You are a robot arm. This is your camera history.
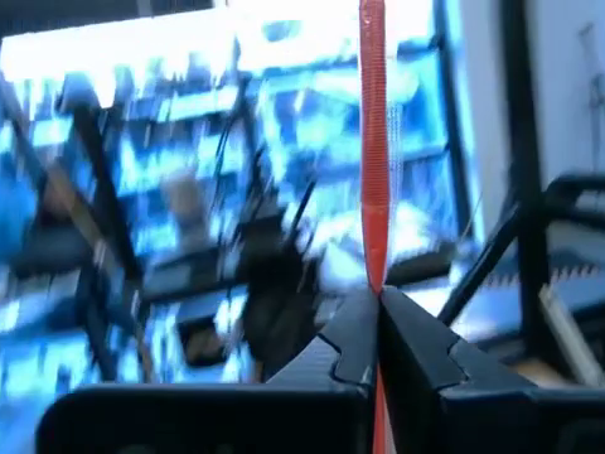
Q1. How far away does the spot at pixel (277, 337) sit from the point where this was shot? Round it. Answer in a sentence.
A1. The spot at pixel (277, 337) is at a depth of 39cm.

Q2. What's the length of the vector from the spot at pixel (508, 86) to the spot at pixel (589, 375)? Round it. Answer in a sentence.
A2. The segment joining the spot at pixel (508, 86) and the spot at pixel (589, 375) has a length of 40cm.

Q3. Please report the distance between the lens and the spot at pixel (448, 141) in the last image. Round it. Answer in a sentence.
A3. The depth of the spot at pixel (448, 141) in the last image is 311cm.

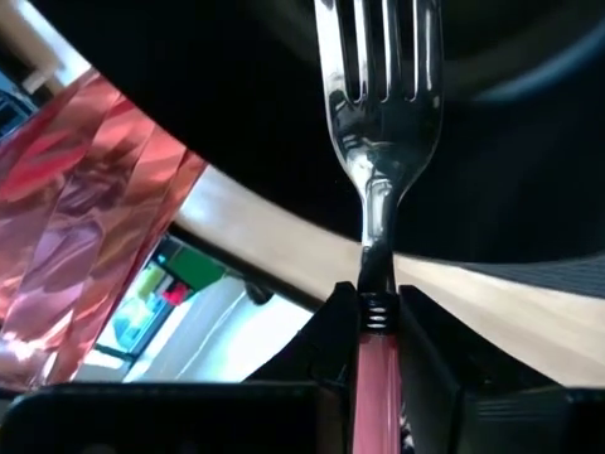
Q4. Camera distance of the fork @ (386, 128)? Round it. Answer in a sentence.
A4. The camera depth at the fork @ (386, 128) is 10cm.

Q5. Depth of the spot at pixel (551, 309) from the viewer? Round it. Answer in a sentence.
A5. The spot at pixel (551, 309) has a depth from the camera of 22cm.

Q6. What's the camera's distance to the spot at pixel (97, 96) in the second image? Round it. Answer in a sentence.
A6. The spot at pixel (97, 96) in the second image has a depth from the camera of 19cm.

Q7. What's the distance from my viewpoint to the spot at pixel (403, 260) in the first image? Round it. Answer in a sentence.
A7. The spot at pixel (403, 260) in the first image has a depth from the camera of 87cm.

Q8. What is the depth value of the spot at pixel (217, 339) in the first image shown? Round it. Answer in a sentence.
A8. The depth of the spot at pixel (217, 339) in the first image shown is 40cm.

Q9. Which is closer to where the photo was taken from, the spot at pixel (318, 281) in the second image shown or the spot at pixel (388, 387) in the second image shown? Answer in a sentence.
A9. Of the spot at pixel (318, 281) in the second image shown and the spot at pixel (388, 387) in the second image shown, the lower depth value goes to the spot at pixel (388, 387) in the second image shown.

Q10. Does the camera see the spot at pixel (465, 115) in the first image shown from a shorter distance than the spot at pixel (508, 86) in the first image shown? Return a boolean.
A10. false

